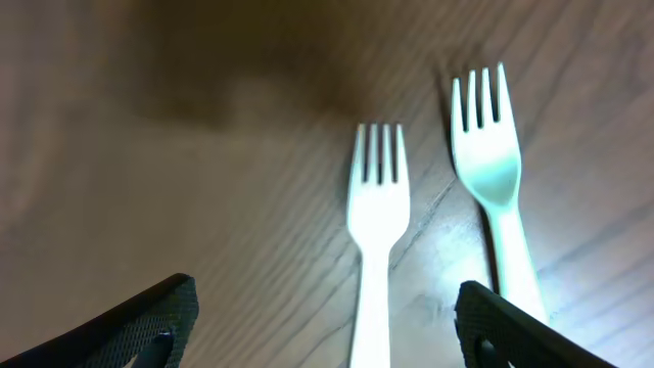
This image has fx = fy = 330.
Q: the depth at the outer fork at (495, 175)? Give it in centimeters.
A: It's 13.8 centimeters away.
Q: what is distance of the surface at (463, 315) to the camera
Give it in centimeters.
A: The depth is 9.1 centimeters.
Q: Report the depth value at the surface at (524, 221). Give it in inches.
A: The depth is 5.8 inches.
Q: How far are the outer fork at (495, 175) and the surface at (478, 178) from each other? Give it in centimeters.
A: Straight line: 0.7 centimeters.
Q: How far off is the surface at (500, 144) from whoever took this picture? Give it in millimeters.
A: 133 millimeters from the camera.
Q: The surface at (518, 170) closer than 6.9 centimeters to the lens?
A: No.
